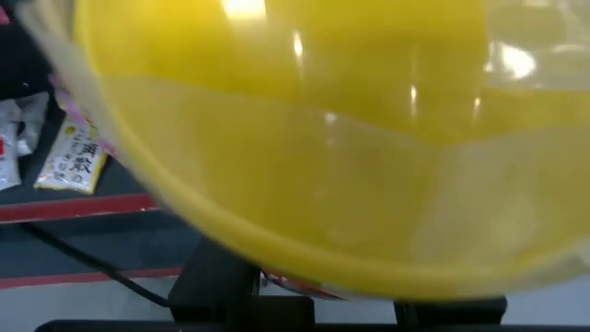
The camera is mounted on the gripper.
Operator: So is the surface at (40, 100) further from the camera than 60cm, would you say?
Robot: yes
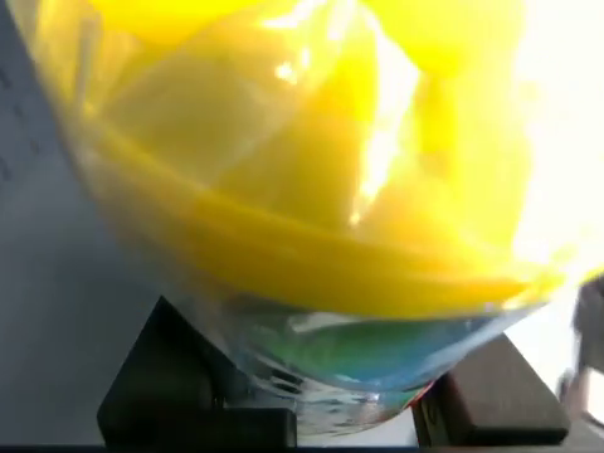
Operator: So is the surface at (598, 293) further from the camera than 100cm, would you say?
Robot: no
